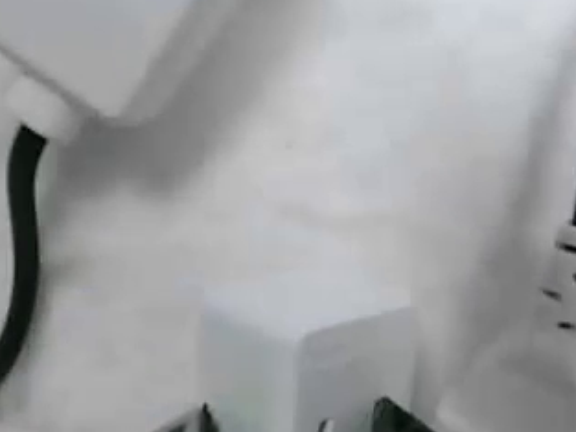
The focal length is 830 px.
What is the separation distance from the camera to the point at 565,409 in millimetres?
123

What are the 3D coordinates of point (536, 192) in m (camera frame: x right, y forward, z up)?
(0.039, 0.133, 0.004)

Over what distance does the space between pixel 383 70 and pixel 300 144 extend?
17 mm

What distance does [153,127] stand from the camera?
0.452 feet

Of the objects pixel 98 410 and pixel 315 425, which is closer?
pixel 315 425

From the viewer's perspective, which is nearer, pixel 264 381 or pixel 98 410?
pixel 264 381

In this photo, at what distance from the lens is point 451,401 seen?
0.418 ft

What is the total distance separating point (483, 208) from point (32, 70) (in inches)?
2.83

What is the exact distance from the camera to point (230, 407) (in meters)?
0.12

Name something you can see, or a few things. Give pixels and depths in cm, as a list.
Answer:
- pale plug (530, 405): 12.3 cm
- white block (300, 377): 11.0 cm

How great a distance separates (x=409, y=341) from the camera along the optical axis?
0.409 feet

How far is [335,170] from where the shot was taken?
136 mm

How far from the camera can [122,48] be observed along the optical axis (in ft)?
0.38

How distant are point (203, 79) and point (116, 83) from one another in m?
0.02

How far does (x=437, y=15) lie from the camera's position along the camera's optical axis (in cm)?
13.1

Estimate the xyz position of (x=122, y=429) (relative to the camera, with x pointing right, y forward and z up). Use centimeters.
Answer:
(-3.0, 14.6, -3.8)

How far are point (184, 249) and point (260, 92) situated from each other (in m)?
0.03
